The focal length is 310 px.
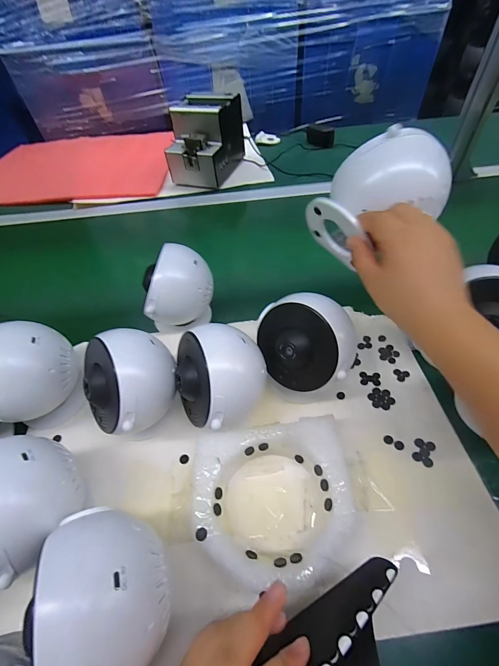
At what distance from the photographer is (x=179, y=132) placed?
69.2 cm

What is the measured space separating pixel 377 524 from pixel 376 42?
1192 millimetres

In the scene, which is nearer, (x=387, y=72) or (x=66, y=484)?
(x=66, y=484)

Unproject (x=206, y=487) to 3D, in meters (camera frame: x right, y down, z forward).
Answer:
(-0.041, 0.145, 0.289)

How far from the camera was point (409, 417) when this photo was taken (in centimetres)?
35.7

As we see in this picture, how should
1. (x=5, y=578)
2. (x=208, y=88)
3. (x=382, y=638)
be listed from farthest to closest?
(x=208, y=88), (x=382, y=638), (x=5, y=578)

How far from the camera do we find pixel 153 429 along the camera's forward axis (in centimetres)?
36.1

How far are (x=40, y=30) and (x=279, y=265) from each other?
93.7 cm

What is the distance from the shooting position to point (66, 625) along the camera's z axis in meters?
0.179

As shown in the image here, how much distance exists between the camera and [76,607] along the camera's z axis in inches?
7.31

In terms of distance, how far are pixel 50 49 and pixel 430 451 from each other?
48.61 inches

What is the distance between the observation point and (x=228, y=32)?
83.6 centimetres

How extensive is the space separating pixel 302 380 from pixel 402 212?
0.596 feet

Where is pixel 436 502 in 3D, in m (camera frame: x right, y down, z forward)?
(0.186, 0.167, 0.305)

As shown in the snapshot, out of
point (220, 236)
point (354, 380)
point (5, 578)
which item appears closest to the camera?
point (5, 578)

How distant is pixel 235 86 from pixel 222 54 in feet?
0.265

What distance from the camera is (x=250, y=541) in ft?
0.954

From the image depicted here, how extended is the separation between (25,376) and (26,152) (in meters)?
0.966

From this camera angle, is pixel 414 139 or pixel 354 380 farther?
pixel 354 380

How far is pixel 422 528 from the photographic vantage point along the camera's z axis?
29.2cm

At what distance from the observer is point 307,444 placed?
0.311 m

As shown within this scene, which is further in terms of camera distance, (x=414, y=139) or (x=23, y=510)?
(x=414, y=139)

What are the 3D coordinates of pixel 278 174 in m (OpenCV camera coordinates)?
(0.072, -0.395, 0.768)
